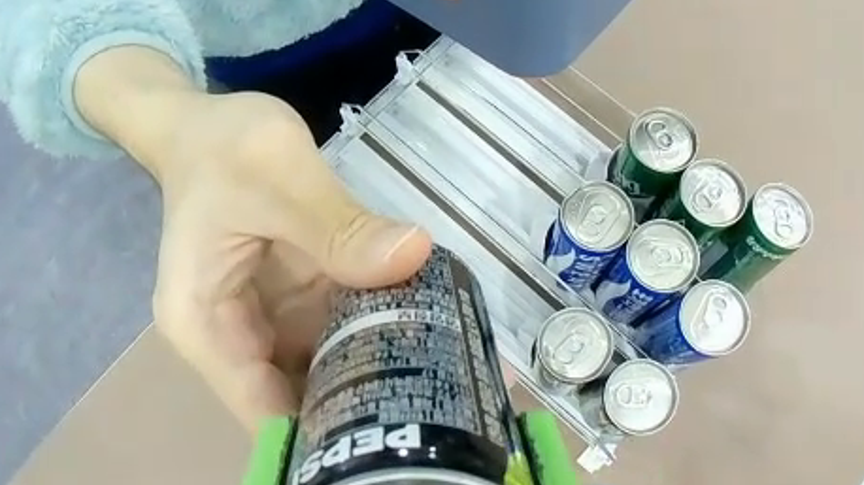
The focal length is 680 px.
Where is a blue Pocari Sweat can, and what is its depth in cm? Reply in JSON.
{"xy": [591, 229], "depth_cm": 45.4}
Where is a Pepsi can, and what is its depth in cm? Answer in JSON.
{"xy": [704, 325], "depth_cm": 42.3}
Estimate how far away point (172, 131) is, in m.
0.225
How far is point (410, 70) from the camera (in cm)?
64.3
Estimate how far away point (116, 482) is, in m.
0.568
